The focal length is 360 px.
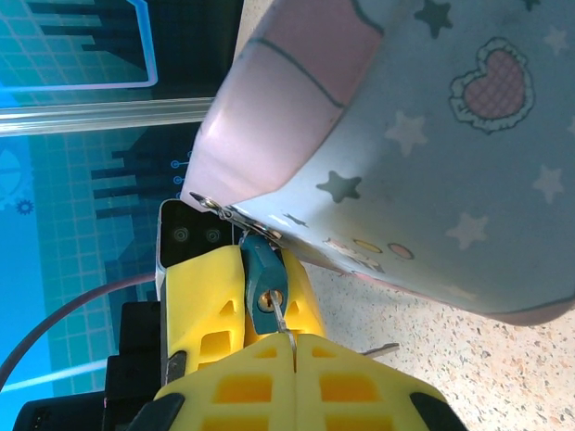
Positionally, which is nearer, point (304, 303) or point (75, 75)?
point (304, 303)

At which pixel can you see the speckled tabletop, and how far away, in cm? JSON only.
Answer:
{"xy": [493, 373], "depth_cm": 18.2}

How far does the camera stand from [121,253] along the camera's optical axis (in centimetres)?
73.7

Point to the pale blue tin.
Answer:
(428, 150)

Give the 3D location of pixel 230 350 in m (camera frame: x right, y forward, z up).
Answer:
(-0.020, 0.127, -0.048)

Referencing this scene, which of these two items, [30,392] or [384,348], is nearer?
[384,348]

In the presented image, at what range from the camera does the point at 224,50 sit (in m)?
0.68

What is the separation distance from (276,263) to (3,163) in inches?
32.85

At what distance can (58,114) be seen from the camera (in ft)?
2.43

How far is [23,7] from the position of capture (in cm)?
51.1

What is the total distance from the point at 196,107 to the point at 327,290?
23.23 inches

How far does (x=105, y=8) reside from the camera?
0.54 meters

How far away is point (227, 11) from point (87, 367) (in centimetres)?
68.2

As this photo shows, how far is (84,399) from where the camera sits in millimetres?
214

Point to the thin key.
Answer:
[281, 322]

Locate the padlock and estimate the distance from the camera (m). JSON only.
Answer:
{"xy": [262, 271], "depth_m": 0.109}

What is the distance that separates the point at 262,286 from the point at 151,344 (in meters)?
0.09

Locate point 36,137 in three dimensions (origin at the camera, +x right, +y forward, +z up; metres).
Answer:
(-0.515, 0.743, 0.160)

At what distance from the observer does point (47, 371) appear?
2.164 ft

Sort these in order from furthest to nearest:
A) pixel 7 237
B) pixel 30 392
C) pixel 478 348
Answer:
pixel 7 237
pixel 30 392
pixel 478 348

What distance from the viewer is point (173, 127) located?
820 mm
